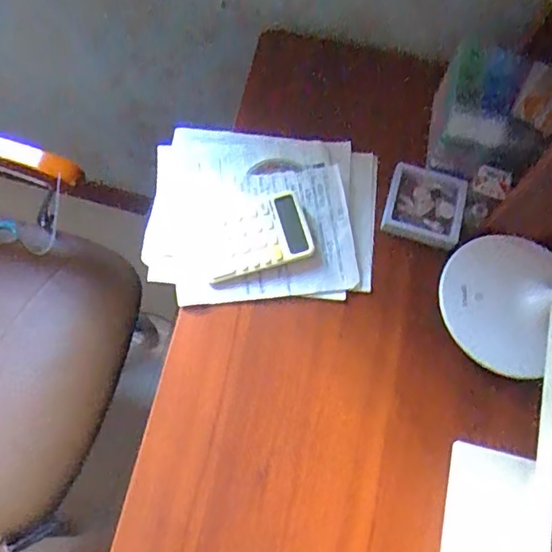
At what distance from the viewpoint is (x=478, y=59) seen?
0.648 m

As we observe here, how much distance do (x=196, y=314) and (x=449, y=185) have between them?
0.345m

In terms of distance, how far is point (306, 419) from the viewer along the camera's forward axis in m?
0.592

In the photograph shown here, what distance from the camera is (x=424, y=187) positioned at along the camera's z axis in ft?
2.305

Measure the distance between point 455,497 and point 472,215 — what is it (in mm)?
316

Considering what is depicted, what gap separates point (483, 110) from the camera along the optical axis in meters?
0.667

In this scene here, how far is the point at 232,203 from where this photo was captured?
66.4 cm

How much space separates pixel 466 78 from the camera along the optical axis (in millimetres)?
664

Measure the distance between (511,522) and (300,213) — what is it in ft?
1.277

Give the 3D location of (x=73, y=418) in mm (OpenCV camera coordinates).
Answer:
(-322, 227, 908)

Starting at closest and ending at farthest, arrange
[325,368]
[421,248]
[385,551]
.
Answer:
[385,551], [325,368], [421,248]

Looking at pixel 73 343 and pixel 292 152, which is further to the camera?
pixel 73 343

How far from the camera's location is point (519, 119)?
2.158ft

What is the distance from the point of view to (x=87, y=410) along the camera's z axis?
91.1cm

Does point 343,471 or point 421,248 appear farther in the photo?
point 421,248

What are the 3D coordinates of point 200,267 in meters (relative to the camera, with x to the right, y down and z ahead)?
(-0.086, -0.009, 0.643)

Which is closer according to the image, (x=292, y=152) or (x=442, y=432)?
(x=442, y=432)

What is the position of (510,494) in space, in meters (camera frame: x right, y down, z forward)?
(0.229, 0.213, 0.557)

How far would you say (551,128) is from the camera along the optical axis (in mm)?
643

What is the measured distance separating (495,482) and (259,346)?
0.273 m

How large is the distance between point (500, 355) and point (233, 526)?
335mm

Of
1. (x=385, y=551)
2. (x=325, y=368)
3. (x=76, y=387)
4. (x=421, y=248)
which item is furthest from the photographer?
(x=76, y=387)

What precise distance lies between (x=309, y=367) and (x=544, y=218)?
0.345 meters
